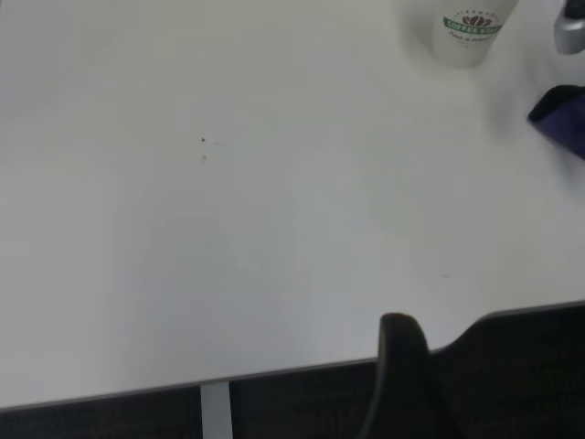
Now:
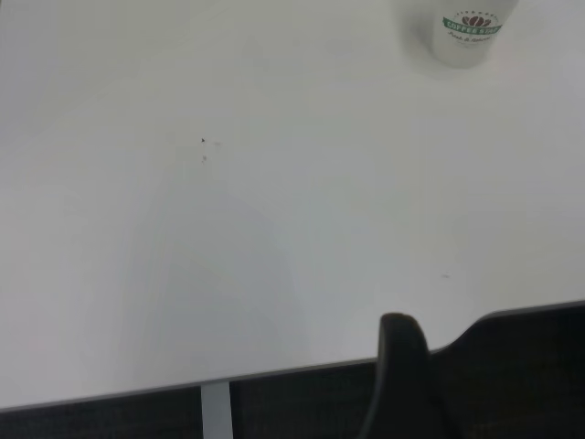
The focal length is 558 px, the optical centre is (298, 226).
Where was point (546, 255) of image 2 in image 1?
[545, 256]
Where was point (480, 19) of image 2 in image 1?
[480, 19]
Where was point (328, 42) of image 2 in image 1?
[328, 42]
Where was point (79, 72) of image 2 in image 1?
[78, 72]
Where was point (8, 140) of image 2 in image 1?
[8, 139]
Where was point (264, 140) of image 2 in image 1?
[264, 140]
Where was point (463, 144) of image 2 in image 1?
[463, 144]
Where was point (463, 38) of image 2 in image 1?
[464, 38]
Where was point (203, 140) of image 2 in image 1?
[202, 139]
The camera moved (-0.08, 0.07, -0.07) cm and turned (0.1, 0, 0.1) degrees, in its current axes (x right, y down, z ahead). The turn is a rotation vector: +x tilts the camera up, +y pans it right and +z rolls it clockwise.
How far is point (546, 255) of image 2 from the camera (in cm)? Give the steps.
In image 1: (545, 256)
Lens distortion: small
Without the rotation = (545, 256) rotated by (-0.1, 0, -0.1) degrees = (545, 257)
Shift in y = 257 - 255 = 2 px, too small to triangulate
Estimated depth ~ 50.6 cm
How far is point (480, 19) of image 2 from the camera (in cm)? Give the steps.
In image 1: (480, 19)
Lens distortion: small
Without the rotation = (480, 19) rotated by (-0.1, 0, -0.1) degrees = (480, 20)
Shift in y = 20 - 19 = 1 px, too small to triangulate
Estimated depth ~ 52.6 cm
